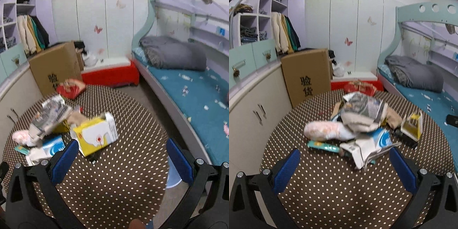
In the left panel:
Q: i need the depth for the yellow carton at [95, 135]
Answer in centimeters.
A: 21.9 centimeters
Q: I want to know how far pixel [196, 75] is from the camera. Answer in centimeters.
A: 98.8 centimeters
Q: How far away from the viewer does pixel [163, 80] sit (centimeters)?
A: 92.6 centimeters
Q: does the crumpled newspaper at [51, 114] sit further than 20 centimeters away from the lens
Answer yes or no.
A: Yes
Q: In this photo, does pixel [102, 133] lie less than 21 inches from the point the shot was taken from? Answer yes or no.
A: Yes
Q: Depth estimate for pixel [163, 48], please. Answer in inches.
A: 39.4 inches
